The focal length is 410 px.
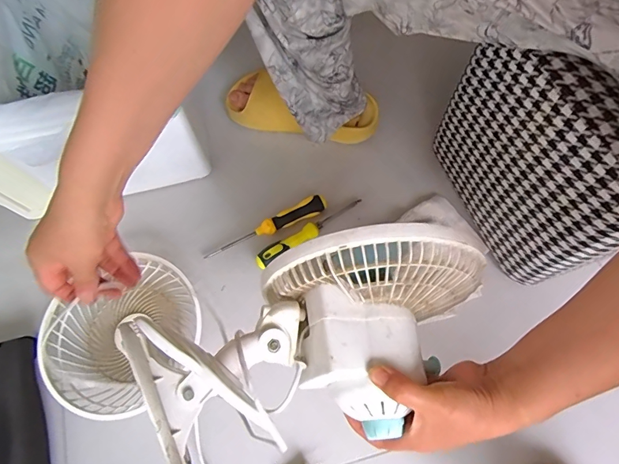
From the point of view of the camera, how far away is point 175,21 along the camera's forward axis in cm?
24.6

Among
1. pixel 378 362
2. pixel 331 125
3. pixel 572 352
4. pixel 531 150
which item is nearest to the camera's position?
pixel 572 352

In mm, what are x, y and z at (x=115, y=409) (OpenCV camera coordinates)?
(-248, 226, 519)

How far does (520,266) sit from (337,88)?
357mm

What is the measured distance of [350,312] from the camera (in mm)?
342

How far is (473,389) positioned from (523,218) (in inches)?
10.91

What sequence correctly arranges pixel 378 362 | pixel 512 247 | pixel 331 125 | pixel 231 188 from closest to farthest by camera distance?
pixel 378 362 < pixel 512 247 < pixel 331 125 < pixel 231 188

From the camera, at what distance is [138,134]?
0.959 ft

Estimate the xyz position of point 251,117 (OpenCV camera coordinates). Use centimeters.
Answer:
(-9.7, -19.1, 68.2)

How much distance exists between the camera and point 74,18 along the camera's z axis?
2.210 feet

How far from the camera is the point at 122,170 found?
1.018 feet

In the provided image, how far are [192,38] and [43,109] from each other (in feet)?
1.027

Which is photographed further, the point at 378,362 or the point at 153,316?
the point at 153,316

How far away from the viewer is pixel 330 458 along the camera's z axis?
0.522 m

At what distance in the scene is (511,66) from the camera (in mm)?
431

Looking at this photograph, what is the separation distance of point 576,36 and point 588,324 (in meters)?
0.228

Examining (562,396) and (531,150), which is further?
(531,150)

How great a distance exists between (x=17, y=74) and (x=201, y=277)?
0.369m

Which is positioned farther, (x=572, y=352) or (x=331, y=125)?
(x=331, y=125)

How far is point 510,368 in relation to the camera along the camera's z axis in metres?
0.309

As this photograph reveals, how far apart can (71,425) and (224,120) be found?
0.527 metres

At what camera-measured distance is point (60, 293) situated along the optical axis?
1.190ft

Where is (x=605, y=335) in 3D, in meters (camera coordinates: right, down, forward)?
(0.190, 0.067, 0.261)
